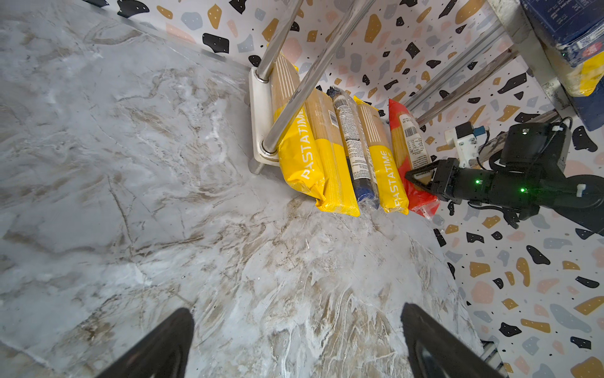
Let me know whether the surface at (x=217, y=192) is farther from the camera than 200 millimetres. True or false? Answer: True
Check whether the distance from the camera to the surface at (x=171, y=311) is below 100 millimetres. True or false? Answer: False
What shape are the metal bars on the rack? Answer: Long, straight and rod-like
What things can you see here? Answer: Yellow, blue and red packets in a rack, a black robot arm with a gripper, a marbled surface and a speckled backdrop.
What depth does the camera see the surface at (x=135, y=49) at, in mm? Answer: 365 millimetres
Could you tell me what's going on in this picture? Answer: A black robotic gripper is at a red packet at the end of a row of yellow and blue packets in a rack on a marbled surface.
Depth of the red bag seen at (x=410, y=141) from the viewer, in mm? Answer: 506 millimetres
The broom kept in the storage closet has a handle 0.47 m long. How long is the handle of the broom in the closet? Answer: 0.47 m
